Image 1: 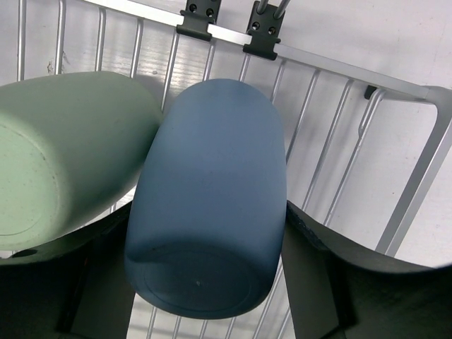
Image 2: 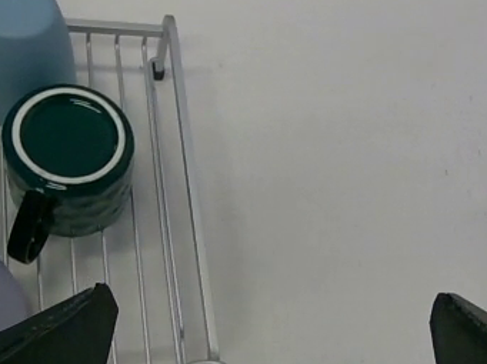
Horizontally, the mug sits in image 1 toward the left.
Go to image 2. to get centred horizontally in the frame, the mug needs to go right.
